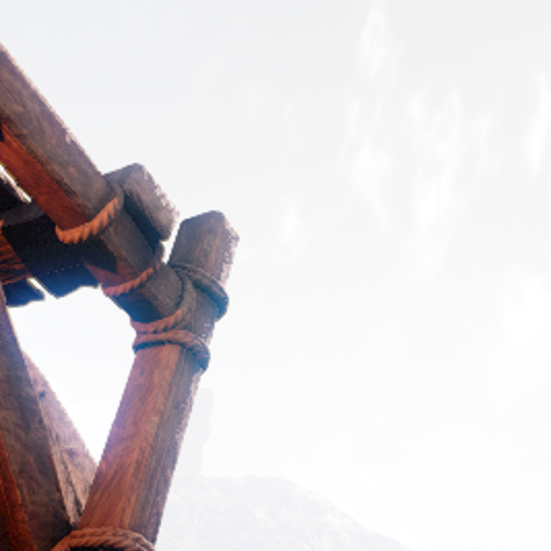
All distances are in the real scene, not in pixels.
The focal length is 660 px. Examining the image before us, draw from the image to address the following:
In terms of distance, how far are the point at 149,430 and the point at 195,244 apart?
952 mm

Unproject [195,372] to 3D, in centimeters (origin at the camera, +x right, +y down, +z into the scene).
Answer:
(-34, 43, 275)

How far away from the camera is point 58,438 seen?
22.2 feet

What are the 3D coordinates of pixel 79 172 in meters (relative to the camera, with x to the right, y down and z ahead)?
(-0.69, -0.34, 2.44)

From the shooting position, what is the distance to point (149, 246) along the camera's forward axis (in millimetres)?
2717

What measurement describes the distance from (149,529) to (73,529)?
28 cm

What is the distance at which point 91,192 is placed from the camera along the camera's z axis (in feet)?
8.09

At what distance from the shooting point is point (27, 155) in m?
2.29

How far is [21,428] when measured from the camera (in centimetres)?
220

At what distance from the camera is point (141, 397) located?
8.46 ft

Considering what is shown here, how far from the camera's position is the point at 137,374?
8.80ft

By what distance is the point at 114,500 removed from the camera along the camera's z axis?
7.52 ft

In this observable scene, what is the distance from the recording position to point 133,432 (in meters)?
2.47

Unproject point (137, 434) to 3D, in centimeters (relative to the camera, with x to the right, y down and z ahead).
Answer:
(-53, 62, 245)
